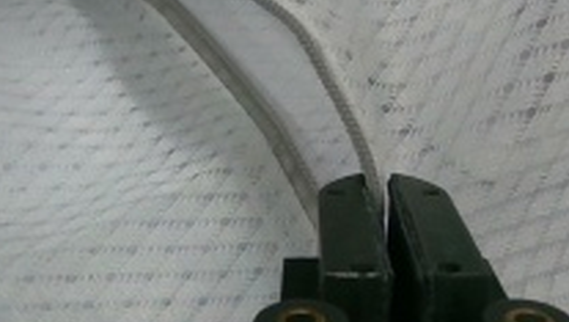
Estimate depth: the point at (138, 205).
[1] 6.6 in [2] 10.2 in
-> 1
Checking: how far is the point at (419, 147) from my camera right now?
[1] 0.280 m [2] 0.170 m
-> 2
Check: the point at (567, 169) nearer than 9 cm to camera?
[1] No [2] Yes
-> 1
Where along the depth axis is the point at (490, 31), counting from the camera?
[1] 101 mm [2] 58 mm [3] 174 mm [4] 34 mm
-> 3
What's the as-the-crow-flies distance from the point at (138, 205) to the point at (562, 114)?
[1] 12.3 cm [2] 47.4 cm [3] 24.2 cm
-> 1
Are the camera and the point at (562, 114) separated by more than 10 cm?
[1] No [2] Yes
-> 2
